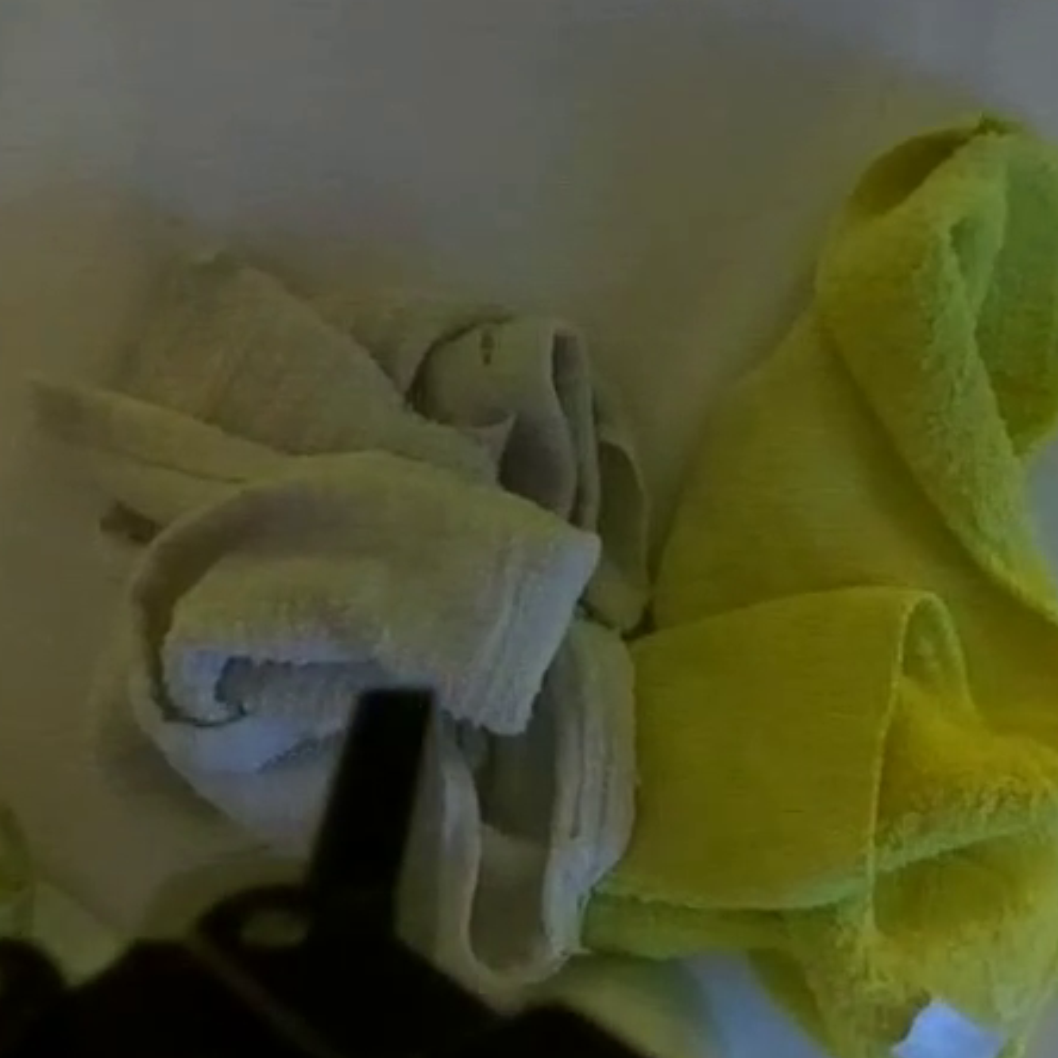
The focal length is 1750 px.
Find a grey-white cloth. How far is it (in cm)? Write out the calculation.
Pixel: (356, 453)
Endpoints: (126, 608), (619, 638)
Size in pixels = √((619 − 126)² + (638 − 608)²) = 494 px
Actual size ≈ 11.8 cm
Distance = focal length × actual size / size in pixels = 1750 × 11.8 / 494 = 41.8 cm
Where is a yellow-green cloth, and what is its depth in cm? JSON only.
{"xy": [866, 673], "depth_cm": 38.5}
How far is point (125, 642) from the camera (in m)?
0.409
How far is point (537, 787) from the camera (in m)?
0.417
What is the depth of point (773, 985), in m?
0.429
